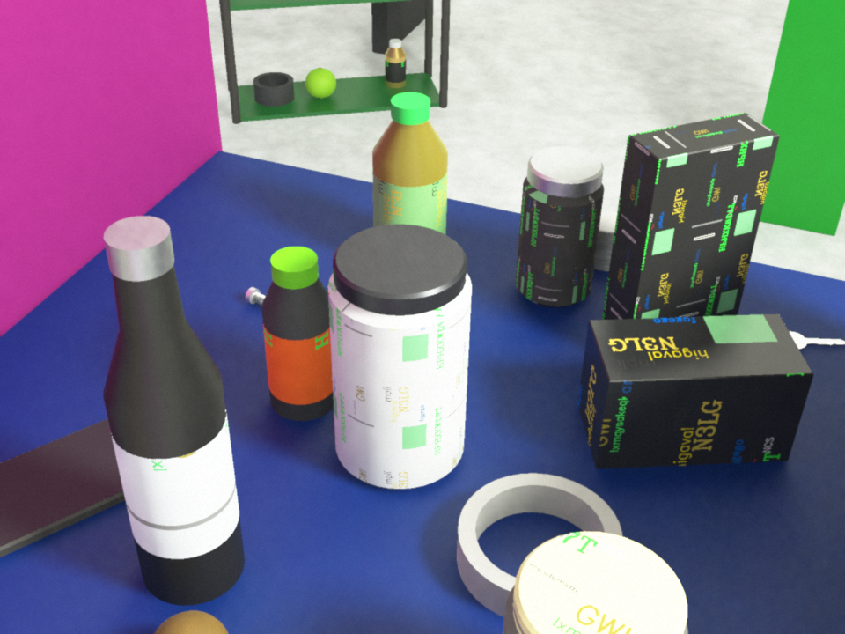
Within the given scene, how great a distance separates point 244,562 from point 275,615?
0.143 feet

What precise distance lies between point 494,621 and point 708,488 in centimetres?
17.8

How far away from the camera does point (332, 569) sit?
2.068 ft

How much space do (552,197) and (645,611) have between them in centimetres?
39.0

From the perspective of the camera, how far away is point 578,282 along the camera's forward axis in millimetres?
829

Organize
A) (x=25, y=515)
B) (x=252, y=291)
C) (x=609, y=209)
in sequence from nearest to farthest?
(x=25, y=515)
(x=252, y=291)
(x=609, y=209)

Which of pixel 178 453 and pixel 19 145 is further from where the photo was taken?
pixel 19 145

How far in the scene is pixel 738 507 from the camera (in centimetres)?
67.5

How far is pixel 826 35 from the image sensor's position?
6.564 feet

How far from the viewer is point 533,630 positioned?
1.490ft

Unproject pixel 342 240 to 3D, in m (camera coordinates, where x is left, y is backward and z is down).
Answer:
(0.069, -0.920, -0.066)

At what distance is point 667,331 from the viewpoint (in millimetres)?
697

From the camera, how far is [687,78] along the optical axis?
285.1 cm

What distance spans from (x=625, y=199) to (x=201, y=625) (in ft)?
1.295

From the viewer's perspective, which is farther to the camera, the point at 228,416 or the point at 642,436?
the point at 228,416

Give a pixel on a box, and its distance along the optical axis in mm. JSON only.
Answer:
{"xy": [688, 218], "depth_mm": 724}

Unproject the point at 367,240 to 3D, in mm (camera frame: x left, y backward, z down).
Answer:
(33, -637, -45)

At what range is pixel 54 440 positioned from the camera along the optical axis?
715 mm
